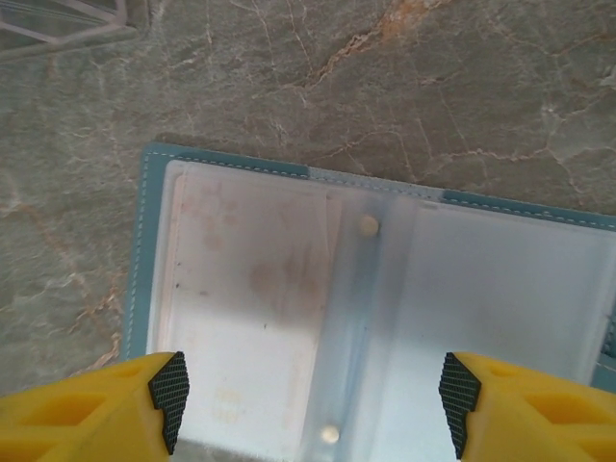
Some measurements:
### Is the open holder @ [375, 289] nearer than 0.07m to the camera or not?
No

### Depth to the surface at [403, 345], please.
0.118m

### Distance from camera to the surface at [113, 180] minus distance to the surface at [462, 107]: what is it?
0.022m

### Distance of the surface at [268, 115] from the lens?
0.125m

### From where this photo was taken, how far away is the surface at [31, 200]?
0.143m

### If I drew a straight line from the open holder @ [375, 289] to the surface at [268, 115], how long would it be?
0.067m

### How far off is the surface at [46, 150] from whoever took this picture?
0.140m

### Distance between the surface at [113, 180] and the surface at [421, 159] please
0.108m

